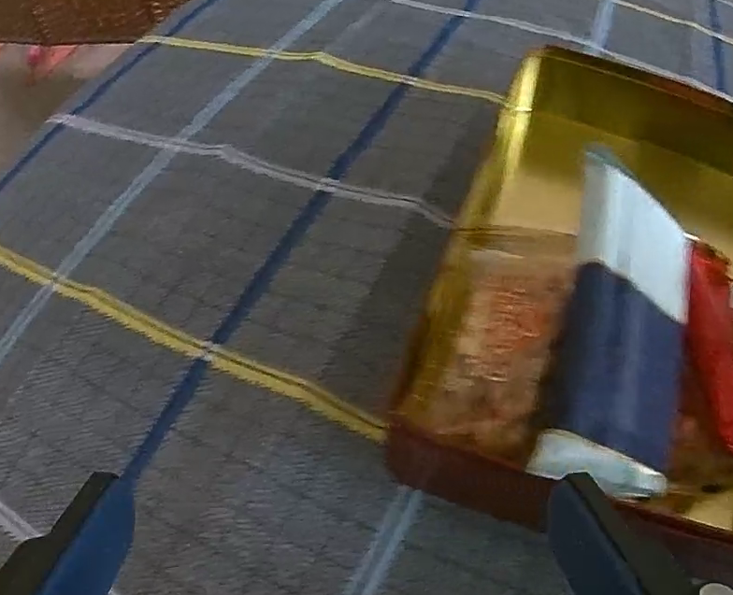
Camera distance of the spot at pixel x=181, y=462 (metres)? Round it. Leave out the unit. 0.21
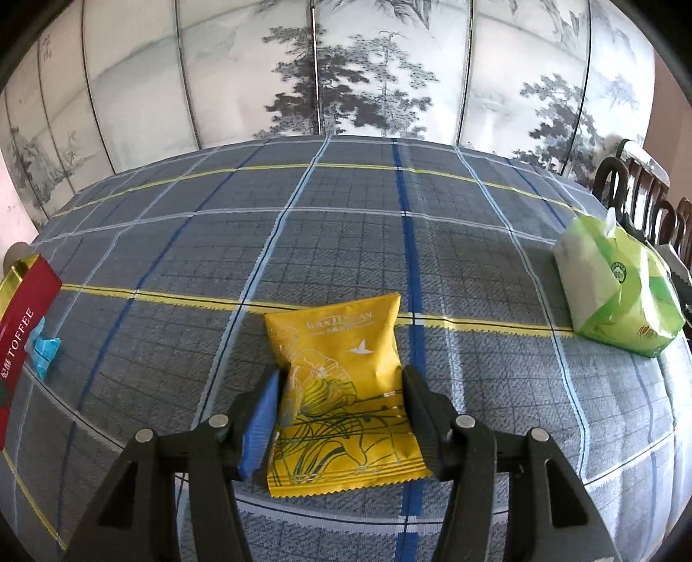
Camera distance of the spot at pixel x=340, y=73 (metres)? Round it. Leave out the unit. 0.59
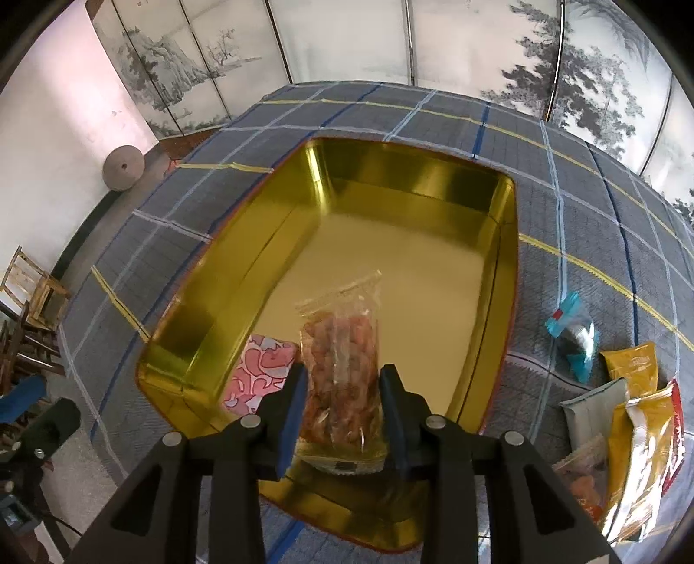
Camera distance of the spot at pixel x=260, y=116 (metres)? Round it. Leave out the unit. 0.38
